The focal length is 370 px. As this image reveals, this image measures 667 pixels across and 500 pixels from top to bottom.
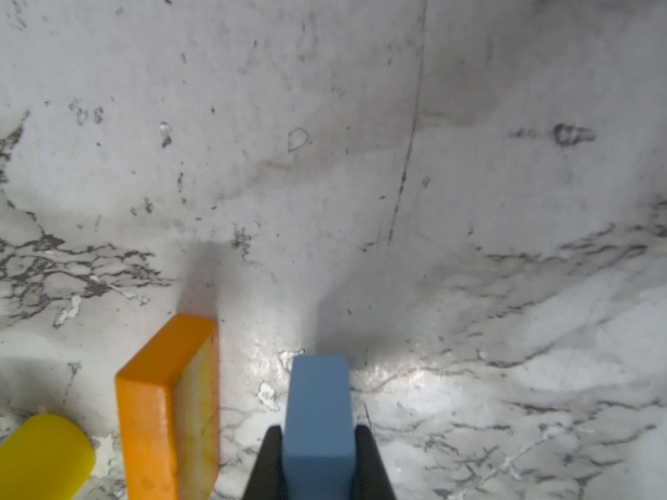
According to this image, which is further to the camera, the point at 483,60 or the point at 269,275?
the point at 269,275

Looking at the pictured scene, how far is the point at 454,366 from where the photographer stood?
0.109 metres

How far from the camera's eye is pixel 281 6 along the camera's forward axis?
0.085 meters

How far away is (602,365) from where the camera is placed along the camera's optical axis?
103 millimetres

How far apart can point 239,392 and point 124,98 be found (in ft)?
0.287

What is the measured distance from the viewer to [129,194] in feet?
0.340

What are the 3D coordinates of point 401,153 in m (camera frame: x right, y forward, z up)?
(0.017, 0.092, 0.022)

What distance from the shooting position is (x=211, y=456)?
121 millimetres

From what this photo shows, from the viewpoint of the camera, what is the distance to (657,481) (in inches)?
4.44

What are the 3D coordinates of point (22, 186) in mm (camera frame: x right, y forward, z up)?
(-92, 107, 18)

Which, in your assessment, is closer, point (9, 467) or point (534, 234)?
point (534, 234)

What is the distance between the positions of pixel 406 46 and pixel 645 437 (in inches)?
4.68

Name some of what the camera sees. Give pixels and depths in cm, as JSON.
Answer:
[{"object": "orange brick", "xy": [169, 435], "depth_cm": 9.2}, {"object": "upright light-blue brick", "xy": [319, 400], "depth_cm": 8.6}]

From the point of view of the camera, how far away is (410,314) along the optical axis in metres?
0.105

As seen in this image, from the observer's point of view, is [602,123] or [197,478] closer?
[602,123]

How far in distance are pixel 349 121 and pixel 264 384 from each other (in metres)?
0.079

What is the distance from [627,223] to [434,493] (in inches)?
3.69

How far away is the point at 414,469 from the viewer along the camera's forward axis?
0.122m
